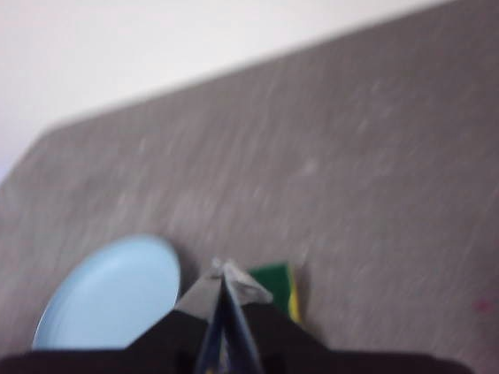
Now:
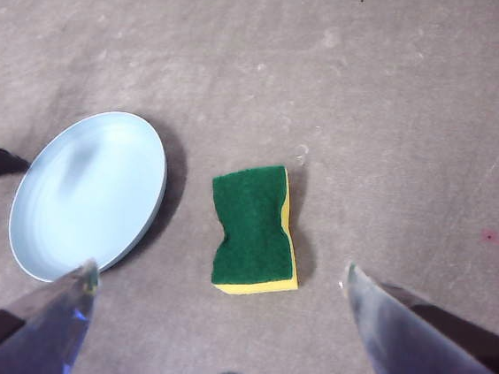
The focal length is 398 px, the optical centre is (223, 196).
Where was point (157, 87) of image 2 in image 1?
[169, 218]
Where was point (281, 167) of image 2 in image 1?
[284, 265]
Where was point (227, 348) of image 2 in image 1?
out of view
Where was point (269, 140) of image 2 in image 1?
[271, 248]
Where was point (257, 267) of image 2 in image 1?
hidden
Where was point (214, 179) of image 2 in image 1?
hidden
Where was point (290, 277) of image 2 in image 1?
hidden
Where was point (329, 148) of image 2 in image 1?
[324, 249]
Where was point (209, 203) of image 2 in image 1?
hidden
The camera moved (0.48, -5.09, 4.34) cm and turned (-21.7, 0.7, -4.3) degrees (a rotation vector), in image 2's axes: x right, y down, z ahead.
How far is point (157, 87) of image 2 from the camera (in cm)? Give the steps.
Same point in image 1: (169, 218)
Lens distortion: small
With the camera's turn undone = (169, 218) rotated by (21.7, -0.7, 4.3) degrees = (165, 58)
Shift in y = 58 - 87 = -29 px
Pixels from centre = 58 - 196 = -138 px
Depth = (focal length · move down - pixels from centre · move ahead) / shift = (398 · (-5.09) - (-138) · 4.34) / (-29) = (-2025.82 - (-598.92)) / (-29) = -1426.9 / (-29) = 49.2 cm
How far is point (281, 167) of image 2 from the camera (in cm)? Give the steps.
Same point in image 1: (284, 265)
Lens distortion: small
With the camera's turn undone = (284, 265) rotated by (21.7, -0.7, 4.3) degrees = (280, 117)
Shift in y = 117 - 167 = -50 px
Pixels from centre = 117 - 196 = -79 px
Depth = (focal length · move down - pixels from centre · move ahead) / shift = (398 · (-5.09) - (-79) · 4.34) / (-50) = (-2025.82 - (-342.86)) / (-50) = -1682.96 / (-50) = 33.7 cm
